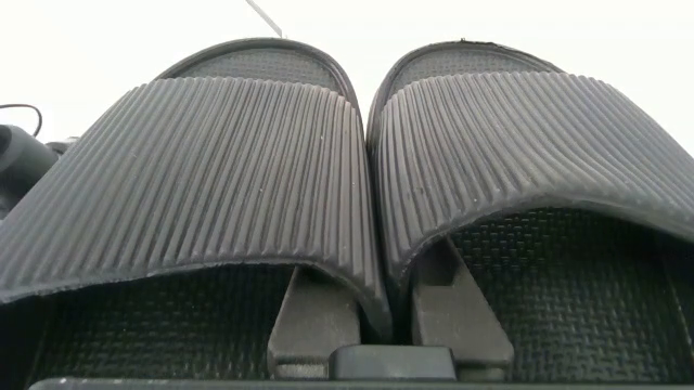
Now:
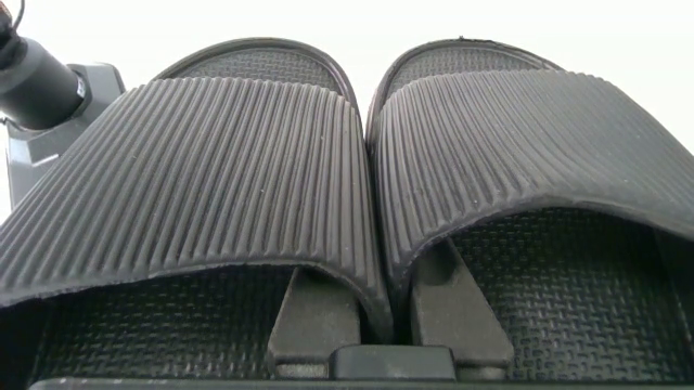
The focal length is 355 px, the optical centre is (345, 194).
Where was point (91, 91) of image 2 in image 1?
hidden
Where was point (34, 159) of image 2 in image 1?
hidden
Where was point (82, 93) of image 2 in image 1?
hidden
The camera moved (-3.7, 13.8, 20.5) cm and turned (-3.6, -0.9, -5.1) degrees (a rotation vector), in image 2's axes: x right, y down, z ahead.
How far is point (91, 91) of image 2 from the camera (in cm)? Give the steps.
Same point in image 1: hidden, so can't triangulate
Depth ≈ 36.2 cm
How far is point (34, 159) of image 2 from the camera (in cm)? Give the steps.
Same point in image 1: hidden, so can't triangulate
Depth ≈ 33.3 cm
